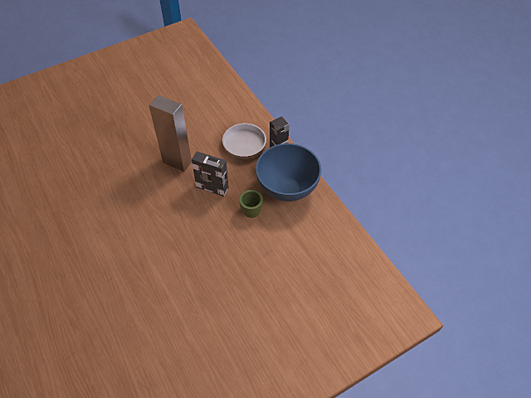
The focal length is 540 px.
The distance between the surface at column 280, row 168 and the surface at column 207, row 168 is 16.3 cm.
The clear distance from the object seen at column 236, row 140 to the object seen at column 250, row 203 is 10.2 cm.
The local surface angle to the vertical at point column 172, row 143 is 0 degrees.
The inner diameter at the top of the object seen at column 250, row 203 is 3.6 cm.
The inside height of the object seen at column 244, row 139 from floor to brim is 1.4 cm.
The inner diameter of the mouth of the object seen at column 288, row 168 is 12.1 cm.
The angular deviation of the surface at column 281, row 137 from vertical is 0 degrees.
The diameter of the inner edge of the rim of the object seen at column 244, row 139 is 8.7 cm.
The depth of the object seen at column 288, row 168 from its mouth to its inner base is 6.2 cm.
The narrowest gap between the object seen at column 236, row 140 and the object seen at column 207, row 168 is 7.2 cm.
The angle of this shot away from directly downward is 35 degrees.
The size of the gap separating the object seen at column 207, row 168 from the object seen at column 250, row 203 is 4.2 cm.
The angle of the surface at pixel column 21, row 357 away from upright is 90 degrees.
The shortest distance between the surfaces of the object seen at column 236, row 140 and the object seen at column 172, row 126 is 7.3 cm.
